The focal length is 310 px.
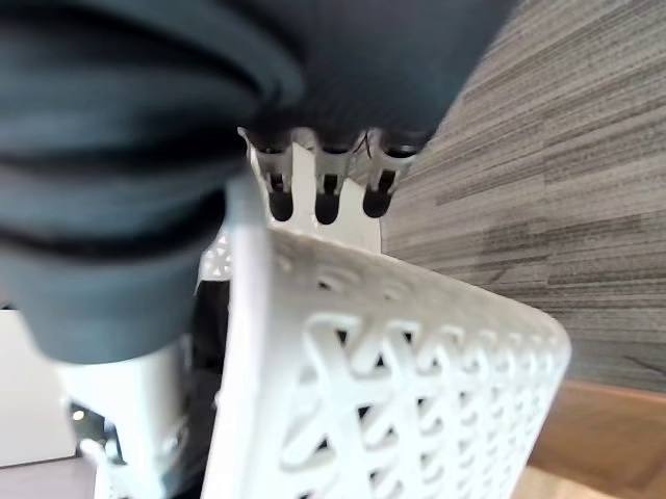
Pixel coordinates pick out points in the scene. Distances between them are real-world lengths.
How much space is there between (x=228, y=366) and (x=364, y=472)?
2.30 inches

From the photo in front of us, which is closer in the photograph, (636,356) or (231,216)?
(231,216)

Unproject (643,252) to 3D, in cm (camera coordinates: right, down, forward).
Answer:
(45.2, -1.3, 44.1)

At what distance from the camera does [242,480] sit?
7.5 cm

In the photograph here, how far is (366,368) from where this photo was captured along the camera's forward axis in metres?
0.090

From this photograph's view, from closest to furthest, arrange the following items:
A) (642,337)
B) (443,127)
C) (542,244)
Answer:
(642,337)
(542,244)
(443,127)

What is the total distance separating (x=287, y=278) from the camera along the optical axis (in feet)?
0.255

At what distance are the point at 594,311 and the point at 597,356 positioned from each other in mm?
66

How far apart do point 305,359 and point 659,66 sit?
67.1 cm

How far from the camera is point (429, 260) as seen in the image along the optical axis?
764mm

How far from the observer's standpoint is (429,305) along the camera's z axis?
4.37 inches

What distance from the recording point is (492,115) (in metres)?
0.649

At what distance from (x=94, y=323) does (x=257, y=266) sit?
0.033 metres

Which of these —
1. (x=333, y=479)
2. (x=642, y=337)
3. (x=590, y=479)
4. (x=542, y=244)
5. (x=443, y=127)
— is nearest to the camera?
(x=333, y=479)

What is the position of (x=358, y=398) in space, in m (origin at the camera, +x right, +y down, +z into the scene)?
(0.010, 0.039, 0.090)

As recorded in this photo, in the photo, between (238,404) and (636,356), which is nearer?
(238,404)

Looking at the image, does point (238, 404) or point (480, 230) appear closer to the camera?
point (238, 404)

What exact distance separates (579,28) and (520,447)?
0.688 m

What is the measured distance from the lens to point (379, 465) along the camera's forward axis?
0.101 m

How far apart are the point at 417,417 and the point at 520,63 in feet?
2.446

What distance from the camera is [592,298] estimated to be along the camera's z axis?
19.18 inches

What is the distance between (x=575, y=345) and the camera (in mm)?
495

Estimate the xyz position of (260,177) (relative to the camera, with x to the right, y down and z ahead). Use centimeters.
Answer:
(-2.2, -3.0, 11.4)
